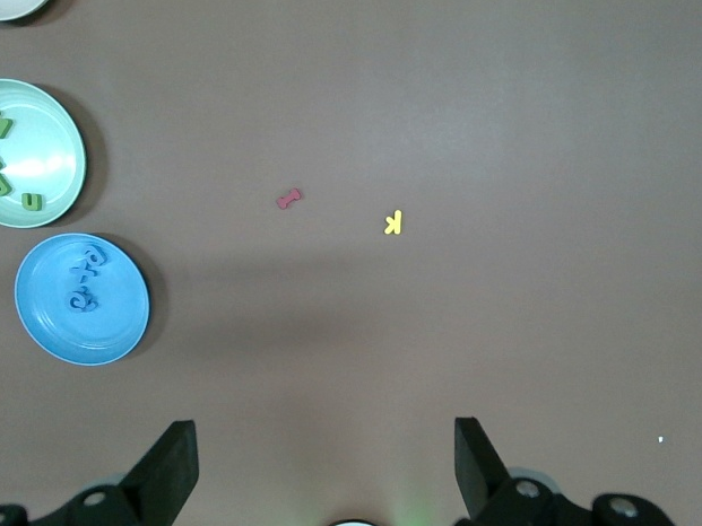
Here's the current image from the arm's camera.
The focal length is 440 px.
Query: I'd like the distance from the camera to the spot at x=91, y=252.
Result: I'd estimate 634 mm.
Query: From this vantage point, how far off is the spot at x=693, y=424?
Result: It's 648 mm away.
Query: Need depth of the spot at x=694, y=385 from the camera.
Result: The depth is 637 mm.
Query: Can you tell how far the spot at x=351, y=279 is from the camera?
Result: 634 mm or so.
Query: If I'm looking through this camera, how far away is the spot at x=78, y=459?
Result: Somewhere near 711 mm.
Query: Which is closest to the camera between the spot at x=434, y=85 and the spot at x=29, y=353?
Result: The spot at x=434, y=85 is closer to the camera.
Query: Find the distance between the spot at x=693, y=424 and the spot at x=91, y=252.
Result: They're about 932 mm apart.
